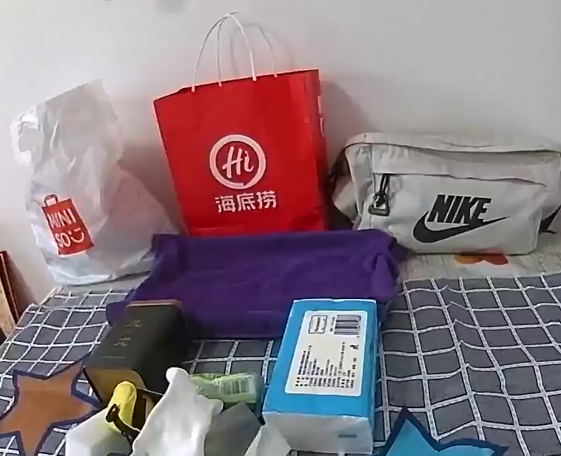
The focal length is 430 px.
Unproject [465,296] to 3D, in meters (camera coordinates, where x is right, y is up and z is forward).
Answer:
(0.242, -0.083, 0.527)

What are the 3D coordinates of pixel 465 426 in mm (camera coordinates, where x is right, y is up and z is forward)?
(164, -170, 328)

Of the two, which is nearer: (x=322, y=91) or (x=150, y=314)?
(x=150, y=314)

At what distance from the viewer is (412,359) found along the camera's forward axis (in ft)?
1.42

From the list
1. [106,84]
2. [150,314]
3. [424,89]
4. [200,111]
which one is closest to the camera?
[150,314]

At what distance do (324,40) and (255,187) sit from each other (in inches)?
10.84

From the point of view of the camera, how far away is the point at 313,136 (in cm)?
63.5

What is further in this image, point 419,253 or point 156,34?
point 156,34

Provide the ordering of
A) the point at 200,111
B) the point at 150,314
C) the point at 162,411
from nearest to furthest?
1. the point at 162,411
2. the point at 150,314
3. the point at 200,111

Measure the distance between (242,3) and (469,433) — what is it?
69.9 cm

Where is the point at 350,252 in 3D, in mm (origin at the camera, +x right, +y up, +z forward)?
(104, -35, 638)

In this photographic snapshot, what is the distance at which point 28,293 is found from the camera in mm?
984

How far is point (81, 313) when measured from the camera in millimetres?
632

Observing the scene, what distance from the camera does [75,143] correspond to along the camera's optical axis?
59.4cm

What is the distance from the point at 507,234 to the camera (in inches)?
23.42

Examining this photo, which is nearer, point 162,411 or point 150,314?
point 162,411

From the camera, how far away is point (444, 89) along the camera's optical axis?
0.68m

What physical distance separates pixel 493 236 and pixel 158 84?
0.62 metres

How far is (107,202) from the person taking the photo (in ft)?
2.06

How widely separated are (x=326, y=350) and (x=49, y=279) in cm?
83.5

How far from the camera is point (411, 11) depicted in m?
0.64

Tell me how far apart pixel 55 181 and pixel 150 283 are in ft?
0.73

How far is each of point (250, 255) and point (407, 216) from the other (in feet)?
0.81
